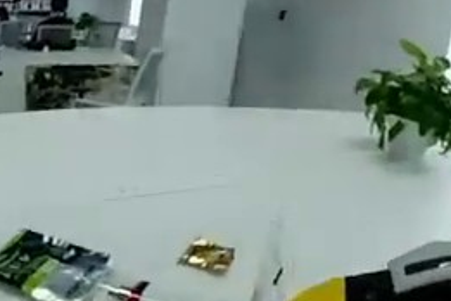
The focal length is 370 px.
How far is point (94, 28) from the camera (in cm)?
339.6
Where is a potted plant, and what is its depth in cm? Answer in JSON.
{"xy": [422, 99], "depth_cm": 94.7}
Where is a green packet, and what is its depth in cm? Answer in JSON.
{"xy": [42, 267], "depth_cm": 37.7}
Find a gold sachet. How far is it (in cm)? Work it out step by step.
Location: (206, 256)
Edges: (186, 250), (233, 263)
Size in the image = √((233 − 186)² + (263 − 250)²) = 49 px
Real size ≈ 6.4 cm
Depth = focal length × real size ÷ size in the image = 370 × 6.4 ÷ 49 = 48.3 cm
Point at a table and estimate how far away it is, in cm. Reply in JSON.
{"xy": [121, 177], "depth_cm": 65.8}
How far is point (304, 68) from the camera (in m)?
3.405
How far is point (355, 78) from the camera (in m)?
2.953
